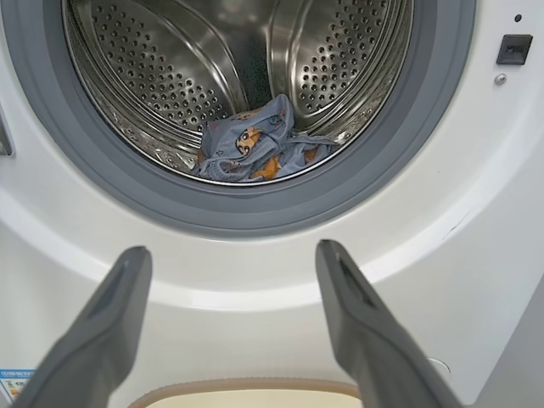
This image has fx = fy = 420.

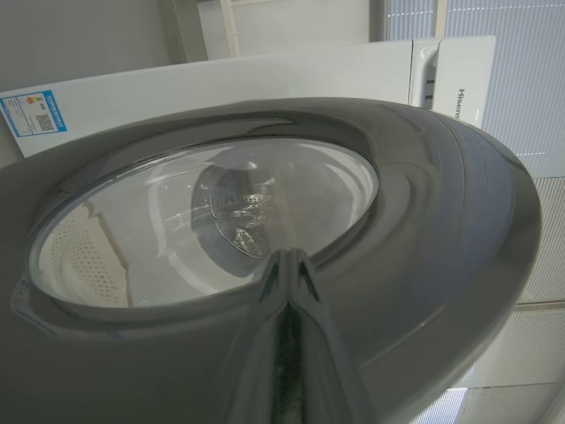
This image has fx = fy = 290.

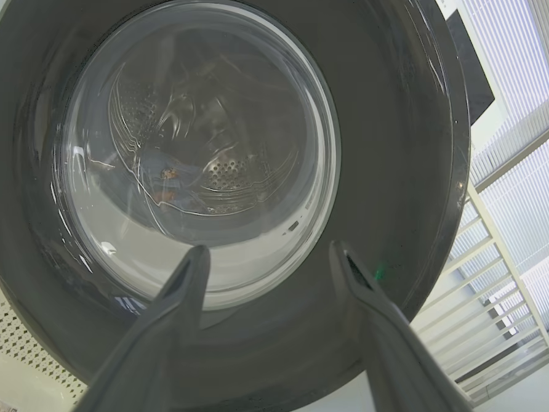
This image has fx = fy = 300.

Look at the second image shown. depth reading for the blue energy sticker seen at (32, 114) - 494 mm
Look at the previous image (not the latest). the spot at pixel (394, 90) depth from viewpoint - 412 mm
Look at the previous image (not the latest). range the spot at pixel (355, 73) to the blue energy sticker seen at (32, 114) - 545 mm
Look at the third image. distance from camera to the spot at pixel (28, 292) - 315 mm
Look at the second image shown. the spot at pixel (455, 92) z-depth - 406 mm
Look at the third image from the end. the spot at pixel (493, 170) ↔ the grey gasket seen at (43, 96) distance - 356 mm
